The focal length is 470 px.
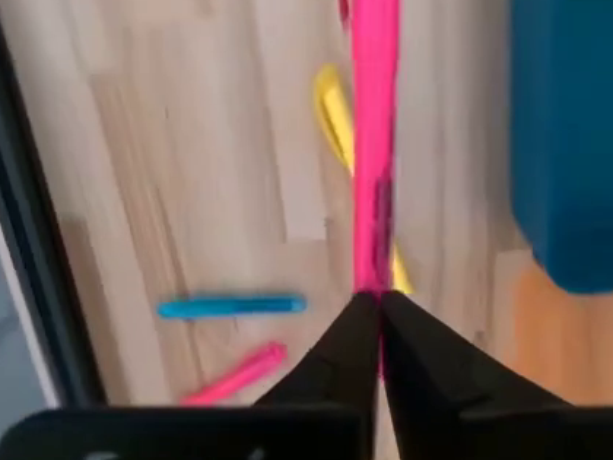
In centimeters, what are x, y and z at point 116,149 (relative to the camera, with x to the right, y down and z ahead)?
(-10.4, -4.4, 26.7)

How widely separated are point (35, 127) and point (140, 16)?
85mm

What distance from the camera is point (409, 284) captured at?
27.6cm

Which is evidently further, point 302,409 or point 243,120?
point 243,120

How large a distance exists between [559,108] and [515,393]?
22.8cm

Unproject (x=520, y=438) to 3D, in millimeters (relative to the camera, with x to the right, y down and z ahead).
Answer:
(19, 19, 41)

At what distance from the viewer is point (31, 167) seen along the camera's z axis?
270 millimetres

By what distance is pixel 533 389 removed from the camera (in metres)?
0.061

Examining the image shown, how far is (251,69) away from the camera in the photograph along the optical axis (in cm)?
25.0

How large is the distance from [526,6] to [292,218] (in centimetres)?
15.9

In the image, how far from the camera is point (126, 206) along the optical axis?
0.905 ft

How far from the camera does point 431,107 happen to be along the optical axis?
24.8cm

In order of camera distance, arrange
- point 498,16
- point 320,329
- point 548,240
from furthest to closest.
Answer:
point 320,329, point 498,16, point 548,240

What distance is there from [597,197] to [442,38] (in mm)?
124

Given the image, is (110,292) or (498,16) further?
(110,292)

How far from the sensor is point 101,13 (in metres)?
0.247

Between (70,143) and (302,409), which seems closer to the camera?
(302,409)

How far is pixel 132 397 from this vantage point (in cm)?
31.3

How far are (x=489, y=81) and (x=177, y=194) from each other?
0.181 metres

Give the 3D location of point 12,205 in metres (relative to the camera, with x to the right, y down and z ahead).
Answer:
(-0.160, -0.013, 0.268)

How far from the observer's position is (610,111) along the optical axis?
24.0 cm

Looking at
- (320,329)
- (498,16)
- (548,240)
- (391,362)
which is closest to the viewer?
(391,362)

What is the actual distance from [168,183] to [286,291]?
0.301 feet
